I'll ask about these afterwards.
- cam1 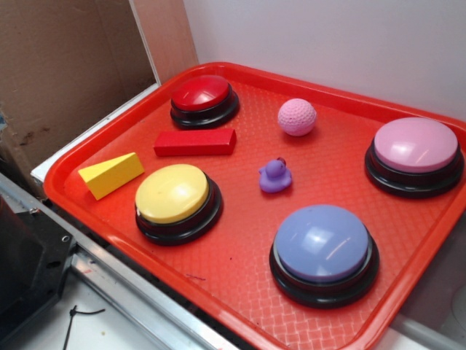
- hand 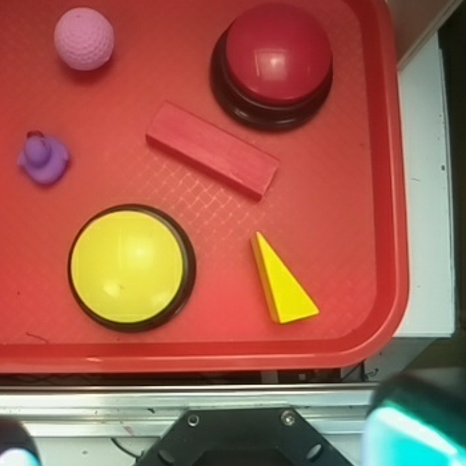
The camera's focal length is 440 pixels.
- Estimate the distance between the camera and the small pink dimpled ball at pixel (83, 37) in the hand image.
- Around 27.8cm.
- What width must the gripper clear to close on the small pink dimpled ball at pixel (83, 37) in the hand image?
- Around 3.9cm.
